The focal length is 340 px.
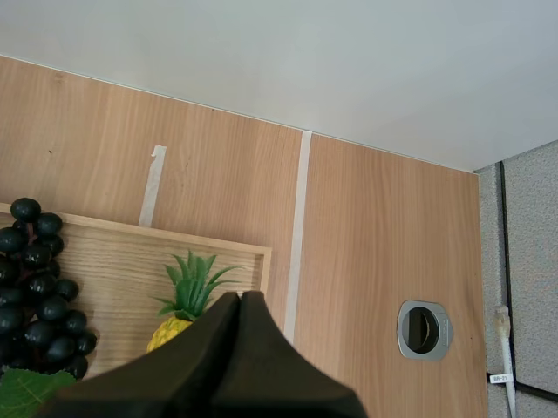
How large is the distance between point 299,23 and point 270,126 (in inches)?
6.23

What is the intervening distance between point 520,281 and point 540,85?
0.766 feet

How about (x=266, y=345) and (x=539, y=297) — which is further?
(x=539, y=297)

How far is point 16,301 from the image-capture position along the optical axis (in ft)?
0.834

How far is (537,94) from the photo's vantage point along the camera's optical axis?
0.303 m

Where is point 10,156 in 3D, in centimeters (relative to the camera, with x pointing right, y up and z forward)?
(-25.8, 5.4, 31.9)

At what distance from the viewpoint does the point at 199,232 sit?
1.168 ft

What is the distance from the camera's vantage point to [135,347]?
0.311m

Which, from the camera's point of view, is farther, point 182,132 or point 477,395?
point 477,395

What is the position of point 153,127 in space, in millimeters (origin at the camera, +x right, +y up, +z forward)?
(-138, 92, 364)

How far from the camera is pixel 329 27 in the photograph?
25.2cm

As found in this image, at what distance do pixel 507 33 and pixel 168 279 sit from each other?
34.7 cm

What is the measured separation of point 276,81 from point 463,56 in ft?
0.529

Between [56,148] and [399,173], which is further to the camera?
[399,173]

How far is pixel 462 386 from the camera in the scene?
16.18 inches

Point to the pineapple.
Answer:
(172, 331)

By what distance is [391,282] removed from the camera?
0.409 meters

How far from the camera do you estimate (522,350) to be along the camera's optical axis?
390 millimetres
